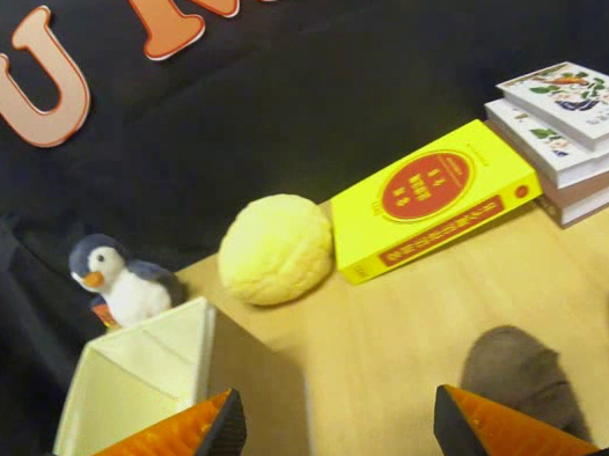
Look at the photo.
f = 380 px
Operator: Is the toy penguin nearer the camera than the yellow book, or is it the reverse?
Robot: The yellow book
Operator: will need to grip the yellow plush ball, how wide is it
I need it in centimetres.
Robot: ~14.1 centimeters
